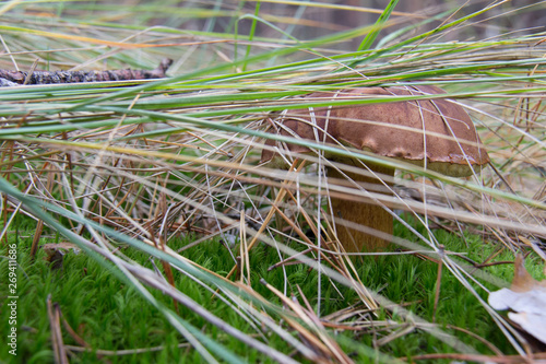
Please check if the mushroom stem at (361, 215)'s width goes beyond 4 centimeters. no
Hey, which is nearer the camera, the mushroom stem at (361, 215) or the mushroom cap at (389, 129)? Tell me briefly. The closer one is the mushroom cap.
Along its longest axis, how long is the mushroom cap at (389, 129)? Tell me briefly. Roughly 7.8 centimeters at its longest.
